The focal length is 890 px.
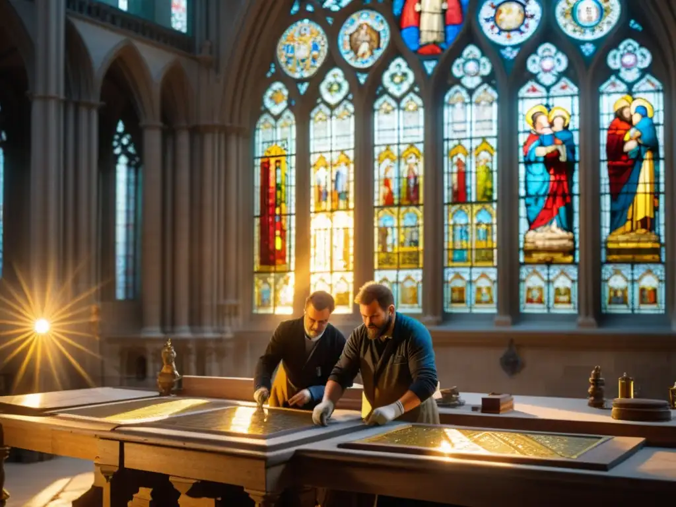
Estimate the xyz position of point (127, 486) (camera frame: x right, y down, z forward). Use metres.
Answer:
(-1.05, 1.16, 4.46)

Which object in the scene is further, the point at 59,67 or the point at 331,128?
the point at 331,128

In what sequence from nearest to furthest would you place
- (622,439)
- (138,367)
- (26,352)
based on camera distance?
(622,439) → (26,352) → (138,367)

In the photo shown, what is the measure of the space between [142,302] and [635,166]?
6687mm

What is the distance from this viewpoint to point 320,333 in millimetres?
5355

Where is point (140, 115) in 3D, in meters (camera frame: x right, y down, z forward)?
(-2.66, -1.86, 12.06)

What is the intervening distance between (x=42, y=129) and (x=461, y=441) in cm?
775

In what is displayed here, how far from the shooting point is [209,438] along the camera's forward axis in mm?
3973

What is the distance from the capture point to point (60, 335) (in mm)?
10344

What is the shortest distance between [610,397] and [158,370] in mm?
5643

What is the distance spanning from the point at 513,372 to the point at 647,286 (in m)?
1.92

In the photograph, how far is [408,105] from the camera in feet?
39.5

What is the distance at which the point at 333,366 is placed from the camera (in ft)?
17.7

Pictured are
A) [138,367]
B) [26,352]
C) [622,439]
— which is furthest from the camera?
[138,367]

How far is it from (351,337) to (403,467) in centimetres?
128

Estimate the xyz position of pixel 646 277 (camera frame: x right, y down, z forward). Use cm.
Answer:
(373, 29, 1077)

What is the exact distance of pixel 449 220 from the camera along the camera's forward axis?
11.7 meters

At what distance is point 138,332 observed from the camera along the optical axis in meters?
12.5

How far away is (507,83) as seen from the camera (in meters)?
11.4

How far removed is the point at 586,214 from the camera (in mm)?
10914

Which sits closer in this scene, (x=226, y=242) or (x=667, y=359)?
(x=667, y=359)

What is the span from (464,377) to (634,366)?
203 centimetres

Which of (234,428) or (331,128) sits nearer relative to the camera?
(234,428)
